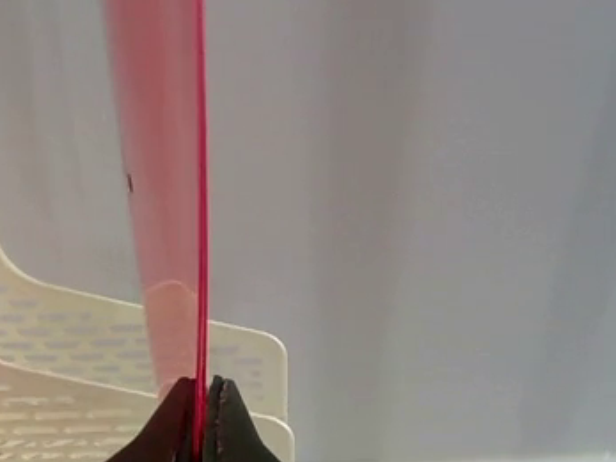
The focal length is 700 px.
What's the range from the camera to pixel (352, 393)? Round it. 64 centimeters
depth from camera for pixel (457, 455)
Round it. 70 centimeters
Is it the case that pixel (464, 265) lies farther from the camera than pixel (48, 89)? yes
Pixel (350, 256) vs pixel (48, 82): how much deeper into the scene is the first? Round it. 10 centimeters
